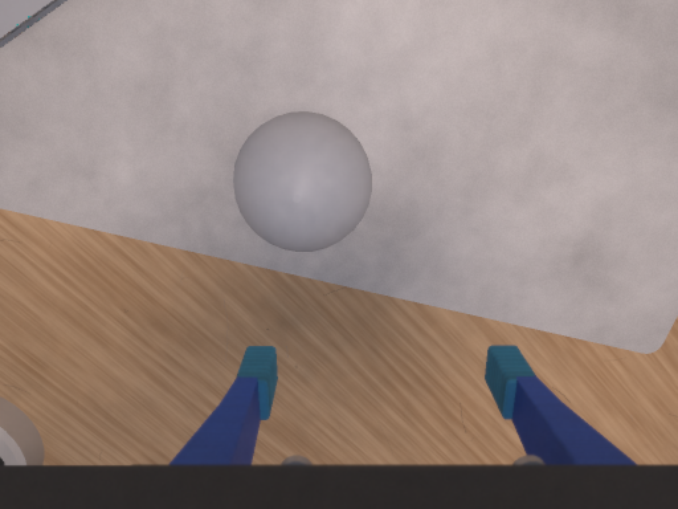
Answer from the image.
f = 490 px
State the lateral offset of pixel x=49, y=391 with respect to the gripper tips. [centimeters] 20.3 cm to the left.
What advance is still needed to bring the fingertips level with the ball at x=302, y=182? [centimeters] 8.9 cm.
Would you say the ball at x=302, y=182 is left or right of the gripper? Left.
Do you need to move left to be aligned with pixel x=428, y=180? No.
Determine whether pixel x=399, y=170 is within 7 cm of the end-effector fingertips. No.
